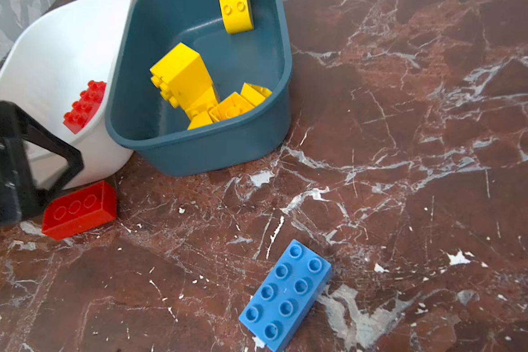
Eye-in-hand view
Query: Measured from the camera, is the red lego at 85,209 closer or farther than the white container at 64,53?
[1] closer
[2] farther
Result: [1]
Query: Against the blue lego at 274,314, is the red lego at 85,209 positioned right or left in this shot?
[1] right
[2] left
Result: [2]
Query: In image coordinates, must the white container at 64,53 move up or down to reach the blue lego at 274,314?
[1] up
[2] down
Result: [2]
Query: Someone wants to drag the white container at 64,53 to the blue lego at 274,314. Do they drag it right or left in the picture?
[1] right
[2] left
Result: [1]
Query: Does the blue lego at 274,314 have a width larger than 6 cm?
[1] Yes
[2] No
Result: [2]
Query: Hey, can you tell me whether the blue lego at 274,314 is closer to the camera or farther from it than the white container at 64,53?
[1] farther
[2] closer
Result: [2]
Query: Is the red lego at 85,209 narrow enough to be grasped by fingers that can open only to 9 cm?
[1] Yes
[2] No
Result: [1]
